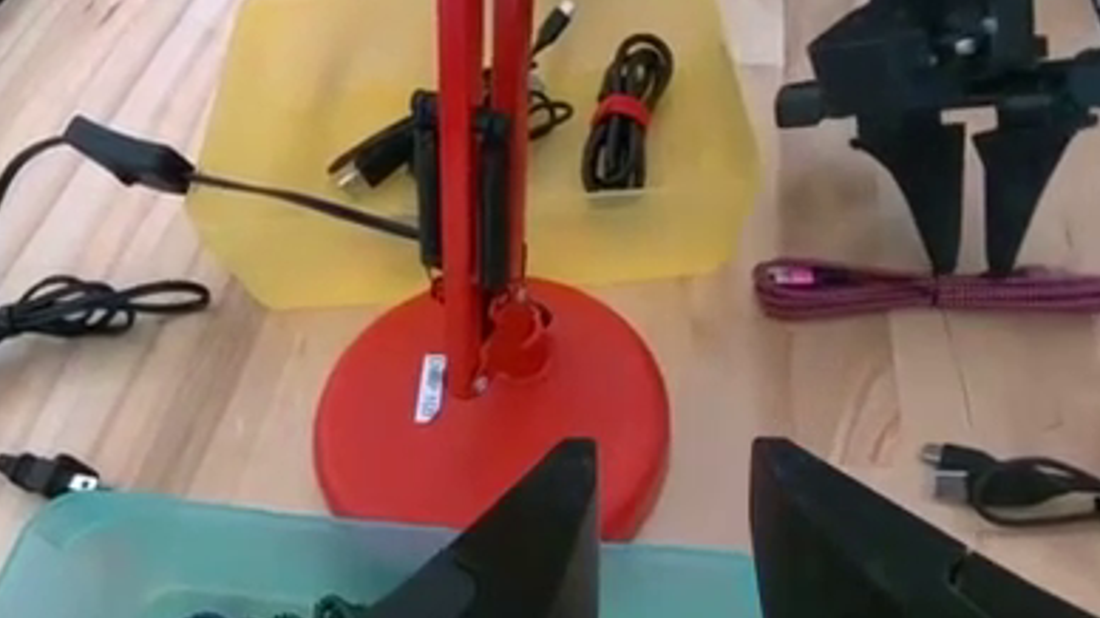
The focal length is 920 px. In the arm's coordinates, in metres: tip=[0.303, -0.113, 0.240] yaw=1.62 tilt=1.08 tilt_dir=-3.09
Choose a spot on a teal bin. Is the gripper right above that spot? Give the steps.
Teal bin: at (126, 559)
Going straight down, the gripper lands: below the picture
Offset right in the picture: about -0.185 m
Offset up in the picture: about 0.102 m
Picture right, in the arm's axes = (cos(yaw), sin(yaw)) = (cos(1.62), sin(1.62)) = (-0.049, 0.999)
Picture up, in the arm's axes = (-sin(yaw), cos(yaw)) = (-0.999, -0.049)
Move = offset right * picture right + offset up * picture up = -0.185 * (-0.049, 0.999) + 0.102 * (-0.999, -0.049) = (-0.093, -0.190) m
Target = tip + move = (0.303, -0.113) + (-0.093, -0.190) = (0.210, -0.303) m
Distance to move = sqrt((-0.093)^2 + (-0.190)^2) = 0.212 m
Lined up (within 0.02 m)? 0.212 >= 0.02, so no
